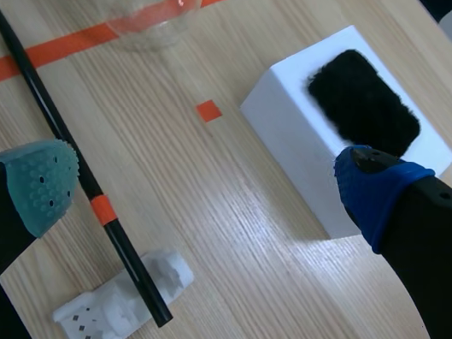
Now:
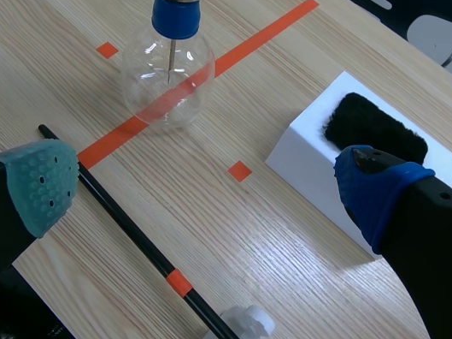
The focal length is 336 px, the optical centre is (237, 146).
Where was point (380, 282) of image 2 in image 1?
[329, 263]
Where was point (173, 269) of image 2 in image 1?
[100, 193]
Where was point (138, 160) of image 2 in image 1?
[97, 71]
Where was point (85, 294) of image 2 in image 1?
out of view
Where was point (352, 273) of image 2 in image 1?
[302, 247]
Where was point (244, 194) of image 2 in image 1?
[207, 136]
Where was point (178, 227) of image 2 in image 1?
[123, 153]
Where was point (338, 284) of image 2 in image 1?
[284, 254]
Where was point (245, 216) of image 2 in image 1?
[201, 159]
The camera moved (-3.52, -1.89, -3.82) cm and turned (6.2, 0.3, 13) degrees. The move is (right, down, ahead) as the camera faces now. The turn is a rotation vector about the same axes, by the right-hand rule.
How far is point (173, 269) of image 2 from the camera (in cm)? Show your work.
Match in image 1: (100, 193)
Lens distortion: small
With the camera's turn undone = (100, 193) rotated by (-6.2, -0.3, -13) degrees = (113, 262)
Disparity in x = 113 − 173 = -60 px
Pixels from centre = 113 − 237 = -124 px
Depth = (focal length × move right − pixels from centre × move ahead) ÷ disparity = (336 × (-3.52) − (-124) × (-3.82)) ÷ (-60) = (-1182.72 − 473.68) ÷ (-60) = -1656.4 ÷ (-60) = 27.6 cm
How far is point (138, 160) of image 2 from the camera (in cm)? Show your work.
Match in image 1: (97, 71)
Lens distortion: small
With the camera's turn undone = (97, 71) rotated by (-6.2, -0.3, -13) degrees = (88, 141)
Disparity in x = 88 − 138 = -50 px
Pixels from centre = 88 − 237 = -149 px
Depth = (focal length × move right − pixels from centre × move ahead) ÷ disparity = (336 × (-3.52) − (-149) × (-3.82)) ÷ (-50) = (-1182.72 − 569.18) ÷ (-50) = -1751.9 ÷ (-50) = 35.0 cm
